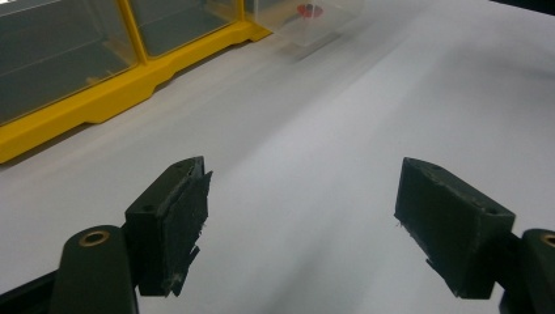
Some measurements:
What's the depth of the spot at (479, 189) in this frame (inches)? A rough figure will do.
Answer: 8 in
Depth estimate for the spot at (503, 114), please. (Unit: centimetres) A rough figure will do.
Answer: 27 cm
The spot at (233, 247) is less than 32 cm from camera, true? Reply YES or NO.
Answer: YES
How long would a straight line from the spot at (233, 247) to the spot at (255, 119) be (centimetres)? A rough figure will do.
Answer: 12 cm
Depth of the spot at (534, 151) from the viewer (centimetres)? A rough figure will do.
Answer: 24 cm
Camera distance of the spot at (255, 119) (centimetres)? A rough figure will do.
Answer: 25 cm
